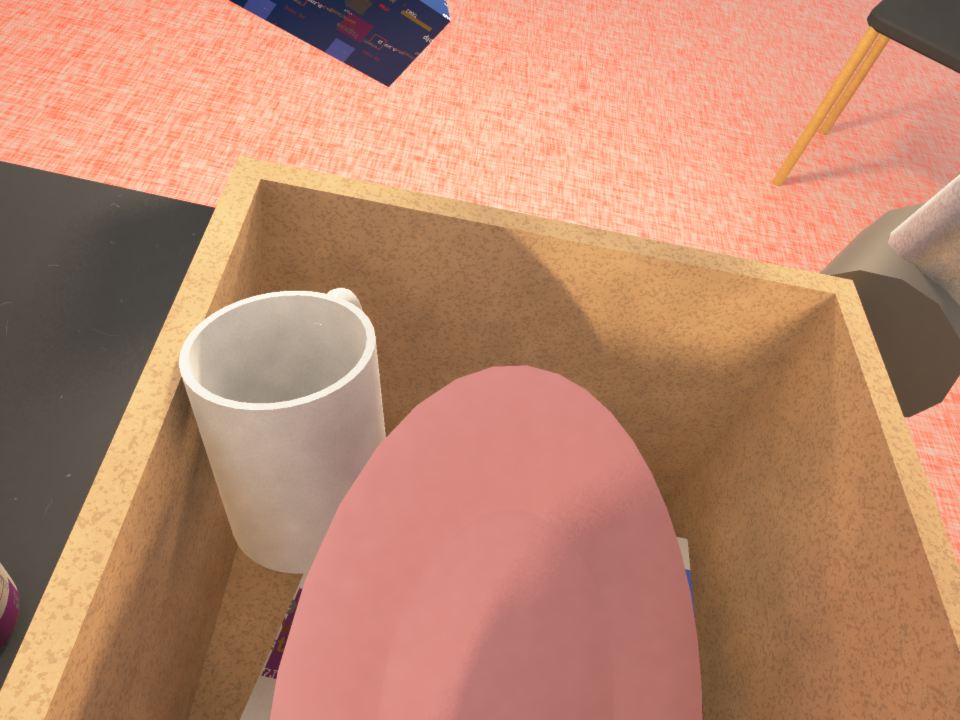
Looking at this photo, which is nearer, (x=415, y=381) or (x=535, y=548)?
(x=535, y=548)

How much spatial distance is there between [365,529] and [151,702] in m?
0.166

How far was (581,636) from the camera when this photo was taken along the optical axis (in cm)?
29.6

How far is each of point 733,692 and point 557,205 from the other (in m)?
1.439

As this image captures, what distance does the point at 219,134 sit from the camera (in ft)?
5.365

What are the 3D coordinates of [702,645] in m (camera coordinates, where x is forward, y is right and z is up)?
(0.430, 0.129, -0.165)

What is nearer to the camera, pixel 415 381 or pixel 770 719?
pixel 770 719

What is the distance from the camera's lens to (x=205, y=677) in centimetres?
39.7

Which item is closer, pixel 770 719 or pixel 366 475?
pixel 366 475

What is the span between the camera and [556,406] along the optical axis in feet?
0.928

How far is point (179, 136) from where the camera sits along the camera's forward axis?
1.604 m

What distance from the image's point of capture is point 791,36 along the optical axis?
258.7 centimetres

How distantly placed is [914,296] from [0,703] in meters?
0.397

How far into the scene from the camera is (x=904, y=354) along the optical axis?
1.260 ft

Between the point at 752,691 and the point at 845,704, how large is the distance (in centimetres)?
7.4

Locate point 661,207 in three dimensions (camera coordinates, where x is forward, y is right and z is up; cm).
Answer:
(180.3, 44.0, 37.0)

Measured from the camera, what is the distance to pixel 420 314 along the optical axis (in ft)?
1.274
